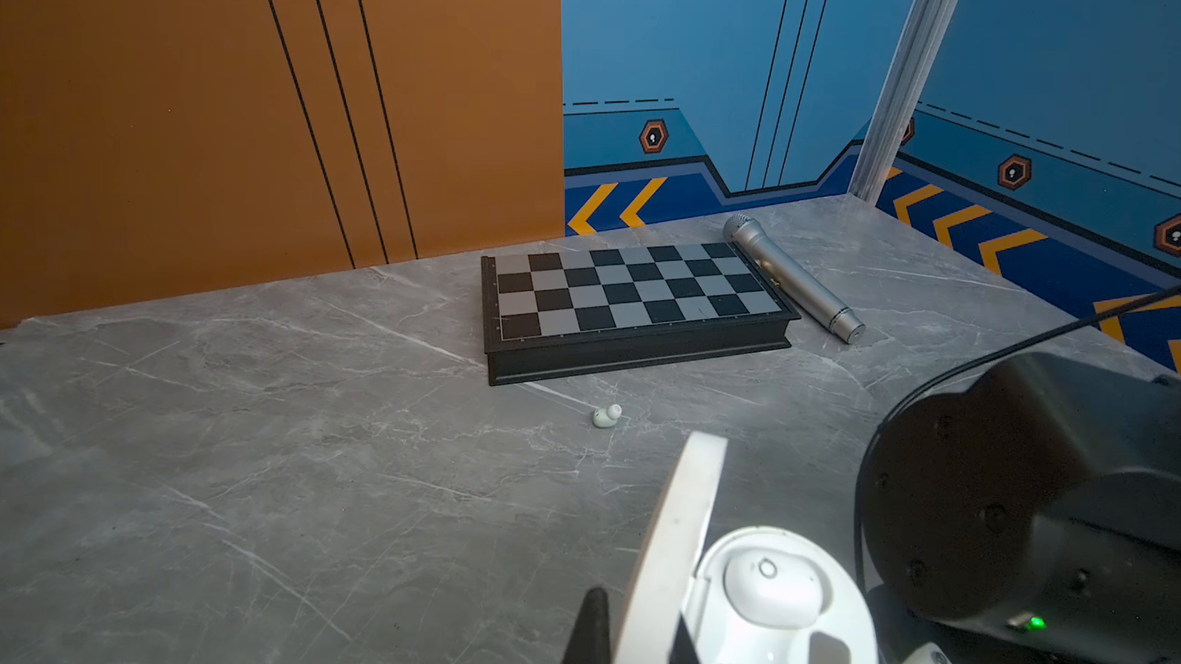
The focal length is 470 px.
The estimated length of the chessboard is 31.5 cm.
Seen from the camera, the silver metal microphone lies at a depth of 52.4 cm.
Relative to the camera, the chessboard sits at a depth of 48.2 cm.
The actual distance between the chessboard @ 662,304 and the silver metal microphone @ 829,310 is close to 19.5 cm.
